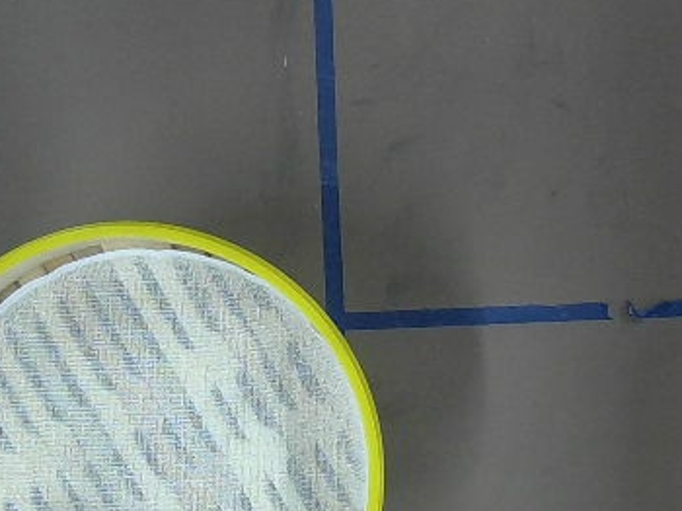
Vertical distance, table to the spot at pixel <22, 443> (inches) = 3.3
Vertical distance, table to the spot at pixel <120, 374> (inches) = 3.3
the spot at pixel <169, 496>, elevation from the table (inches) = 3.3
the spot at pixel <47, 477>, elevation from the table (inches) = 3.3
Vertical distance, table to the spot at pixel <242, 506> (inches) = 3.3
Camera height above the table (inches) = 20.0
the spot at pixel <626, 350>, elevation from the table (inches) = 0.0
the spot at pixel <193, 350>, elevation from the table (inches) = 3.4
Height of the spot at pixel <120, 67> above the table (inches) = 0.0
